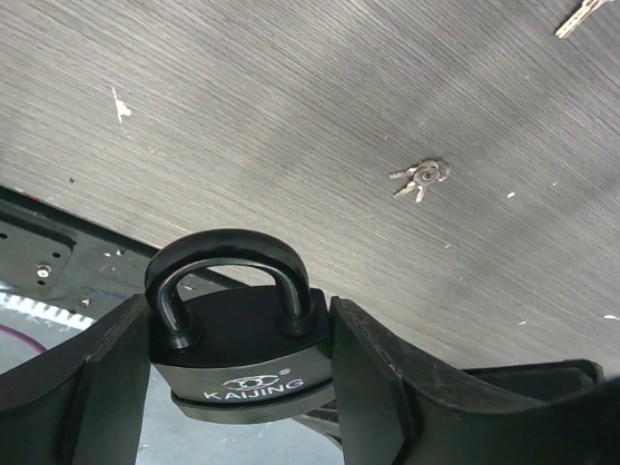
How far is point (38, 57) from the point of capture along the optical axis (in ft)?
0.827

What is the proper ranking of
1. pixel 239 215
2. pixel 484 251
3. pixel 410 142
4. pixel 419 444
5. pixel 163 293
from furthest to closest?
pixel 484 251, pixel 239 215, pixel 410 142, pixel 163 293, pixel 419 444

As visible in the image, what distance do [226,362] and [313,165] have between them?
21.1 cm

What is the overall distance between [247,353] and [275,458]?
2.157 ft

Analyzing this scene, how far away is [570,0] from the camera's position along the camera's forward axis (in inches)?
10.75

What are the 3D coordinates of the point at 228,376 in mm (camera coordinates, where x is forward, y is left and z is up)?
(140, 24, -43)

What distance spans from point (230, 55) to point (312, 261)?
189 mm

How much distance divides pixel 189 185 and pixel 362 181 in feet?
0.397

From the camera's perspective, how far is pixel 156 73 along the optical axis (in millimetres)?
269

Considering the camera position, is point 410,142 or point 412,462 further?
point 410,142

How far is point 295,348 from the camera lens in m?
0.139

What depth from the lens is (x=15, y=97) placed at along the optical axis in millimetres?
266

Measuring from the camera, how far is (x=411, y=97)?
303 millimetres

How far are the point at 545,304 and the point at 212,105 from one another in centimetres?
37.1

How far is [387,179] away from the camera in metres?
0.347

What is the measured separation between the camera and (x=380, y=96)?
0.981 feet

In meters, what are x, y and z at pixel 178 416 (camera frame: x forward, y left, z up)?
(0.585, 0.166, -0.233)

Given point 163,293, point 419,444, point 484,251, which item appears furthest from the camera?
point 484,251

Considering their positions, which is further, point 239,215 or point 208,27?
point 239,215

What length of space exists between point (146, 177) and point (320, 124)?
122 millimetres

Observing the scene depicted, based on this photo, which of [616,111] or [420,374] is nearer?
[420,374]

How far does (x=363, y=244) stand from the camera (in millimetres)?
393

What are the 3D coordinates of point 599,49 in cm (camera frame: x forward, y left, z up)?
(29.7, -16.2, 10.4)
